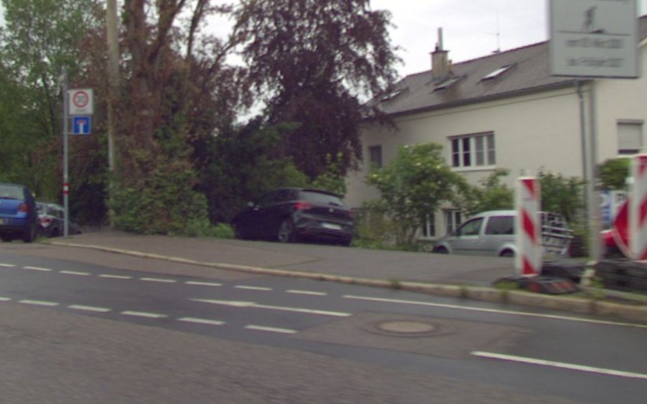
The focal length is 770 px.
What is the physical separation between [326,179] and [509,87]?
7416mm

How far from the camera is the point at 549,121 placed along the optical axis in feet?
86.8

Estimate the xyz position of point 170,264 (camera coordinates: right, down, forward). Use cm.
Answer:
(-240, 96, 1193)

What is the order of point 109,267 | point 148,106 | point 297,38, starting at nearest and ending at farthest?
point 109,267, point 148,106, point 297,38

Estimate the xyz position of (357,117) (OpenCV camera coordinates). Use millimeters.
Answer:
(1223, -3101, 29427)

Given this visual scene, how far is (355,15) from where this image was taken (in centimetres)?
3284

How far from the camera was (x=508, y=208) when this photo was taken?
83.5 ft

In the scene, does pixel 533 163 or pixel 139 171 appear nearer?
pixel 139 171

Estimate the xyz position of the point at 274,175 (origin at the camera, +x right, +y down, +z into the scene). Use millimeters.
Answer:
(-1494, -770, 23062)

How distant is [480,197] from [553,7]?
17553mm

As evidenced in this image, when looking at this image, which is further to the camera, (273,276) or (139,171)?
(139,171)

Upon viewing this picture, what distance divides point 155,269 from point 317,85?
71.3 feet

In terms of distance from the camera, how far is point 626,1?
855 centimetres

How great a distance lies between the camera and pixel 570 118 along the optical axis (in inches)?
1011

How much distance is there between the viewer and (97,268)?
1143 cm

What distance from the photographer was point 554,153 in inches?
1035

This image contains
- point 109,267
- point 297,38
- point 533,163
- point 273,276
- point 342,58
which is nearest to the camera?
point 273,276

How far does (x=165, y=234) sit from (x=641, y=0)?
11771mm

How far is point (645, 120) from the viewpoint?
2626 cm

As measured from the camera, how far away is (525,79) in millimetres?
28795

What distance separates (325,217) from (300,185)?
20.9 feet

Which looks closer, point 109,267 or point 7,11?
point 109,267

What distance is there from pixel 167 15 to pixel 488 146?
14.9m
